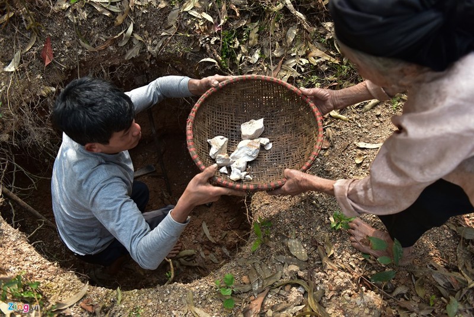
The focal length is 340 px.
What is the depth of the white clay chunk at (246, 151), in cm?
203.5
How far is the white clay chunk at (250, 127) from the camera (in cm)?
211.9
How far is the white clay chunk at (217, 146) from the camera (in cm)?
203.3
